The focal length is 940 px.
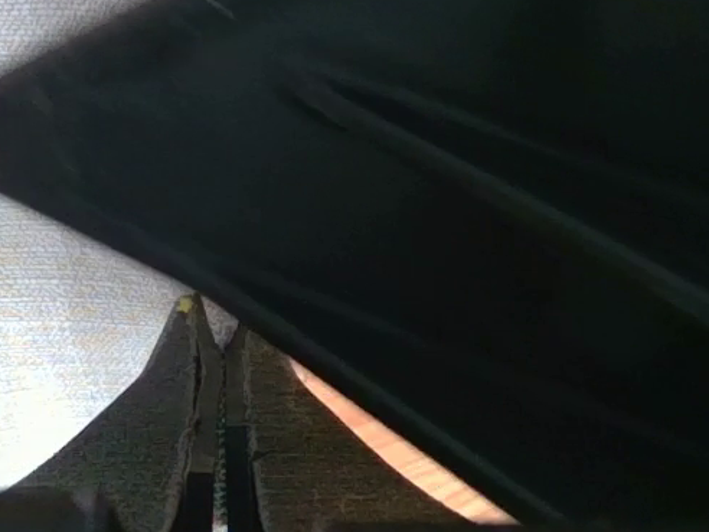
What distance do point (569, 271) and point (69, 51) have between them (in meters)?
0.048

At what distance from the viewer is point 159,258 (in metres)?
0.091

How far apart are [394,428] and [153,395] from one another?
0.029 m

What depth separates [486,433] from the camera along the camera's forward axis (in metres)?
0.086

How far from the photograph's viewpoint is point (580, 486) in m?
0.084

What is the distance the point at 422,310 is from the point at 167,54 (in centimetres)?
3.2

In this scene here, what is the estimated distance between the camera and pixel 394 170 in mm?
79

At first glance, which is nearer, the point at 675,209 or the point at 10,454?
the point at 675,209

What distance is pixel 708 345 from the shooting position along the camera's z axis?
78 mm

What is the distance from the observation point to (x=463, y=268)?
0.269 feet

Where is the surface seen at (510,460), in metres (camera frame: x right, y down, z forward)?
(0.013, 0.017, 0.085)

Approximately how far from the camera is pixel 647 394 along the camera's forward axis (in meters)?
0.081

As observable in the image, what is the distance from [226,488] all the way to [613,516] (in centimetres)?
3.3

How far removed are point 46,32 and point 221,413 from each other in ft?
0.243

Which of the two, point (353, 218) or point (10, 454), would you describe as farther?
point (10, 454)

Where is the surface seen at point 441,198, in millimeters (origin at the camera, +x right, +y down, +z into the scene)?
(7, -6, 79)

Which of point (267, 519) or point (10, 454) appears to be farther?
point (10, 454)

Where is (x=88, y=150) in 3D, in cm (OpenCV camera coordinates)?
(-2.5, -1.1, 8.7)

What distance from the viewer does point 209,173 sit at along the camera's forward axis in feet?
0.277

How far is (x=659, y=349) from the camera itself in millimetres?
79

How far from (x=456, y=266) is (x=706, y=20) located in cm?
2.7
